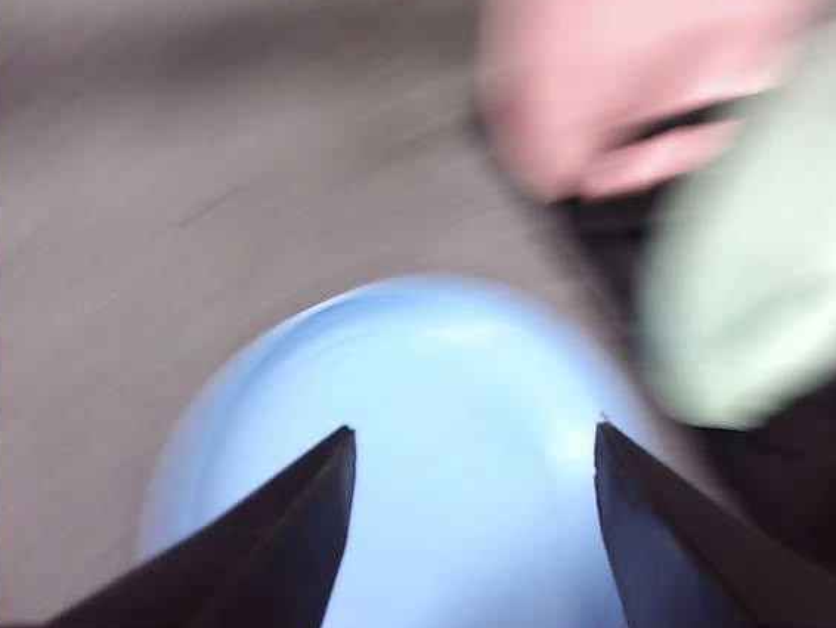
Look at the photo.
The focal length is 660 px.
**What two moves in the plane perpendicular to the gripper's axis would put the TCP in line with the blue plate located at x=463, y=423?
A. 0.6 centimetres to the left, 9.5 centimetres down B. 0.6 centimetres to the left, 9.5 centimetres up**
A

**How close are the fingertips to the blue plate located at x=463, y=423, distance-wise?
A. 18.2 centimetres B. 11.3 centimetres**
A

